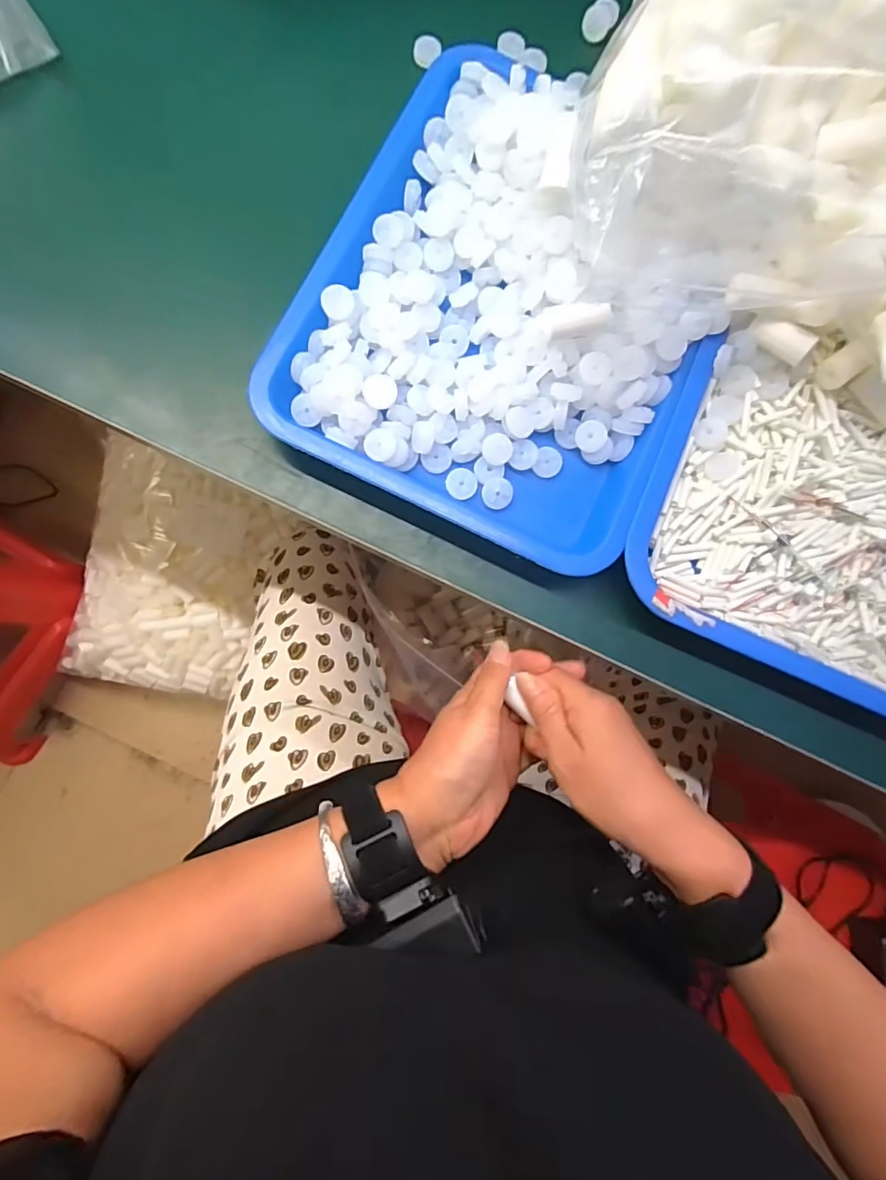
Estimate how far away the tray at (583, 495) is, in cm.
35.1
